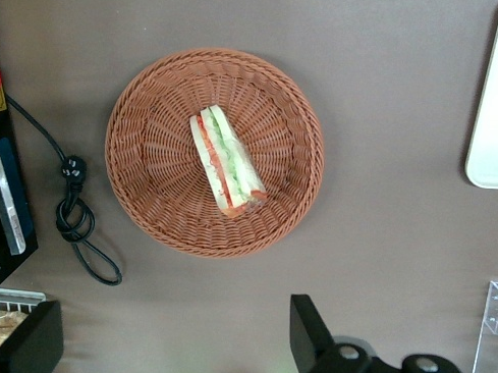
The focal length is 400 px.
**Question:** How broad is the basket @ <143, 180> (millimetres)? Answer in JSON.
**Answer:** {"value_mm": 292}

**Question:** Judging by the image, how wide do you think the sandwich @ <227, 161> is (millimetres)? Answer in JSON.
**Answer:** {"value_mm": 57}

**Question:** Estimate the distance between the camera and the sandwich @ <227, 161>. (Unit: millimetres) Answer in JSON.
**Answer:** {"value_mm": 485}

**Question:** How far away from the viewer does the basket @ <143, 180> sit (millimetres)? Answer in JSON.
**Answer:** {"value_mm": 578}

